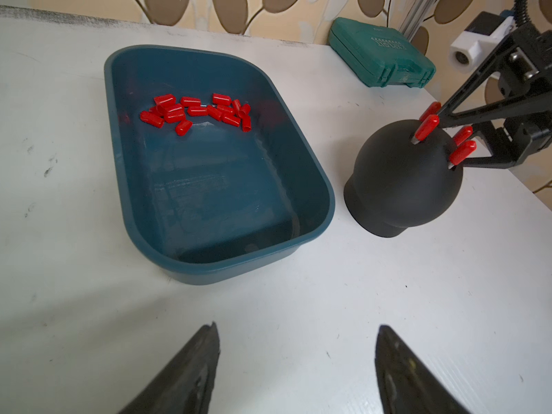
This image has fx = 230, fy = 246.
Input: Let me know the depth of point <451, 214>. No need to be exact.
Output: Around 35 centimetres.
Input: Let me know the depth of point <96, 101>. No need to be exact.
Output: Around 29 centimetres.
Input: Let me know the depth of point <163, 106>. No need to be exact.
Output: Around 29 centimetres.
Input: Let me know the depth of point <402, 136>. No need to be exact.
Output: Around 24 centimetres.
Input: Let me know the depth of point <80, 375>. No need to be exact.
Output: Around 16 centimetres.
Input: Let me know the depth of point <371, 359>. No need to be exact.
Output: Around 21 centimetres.
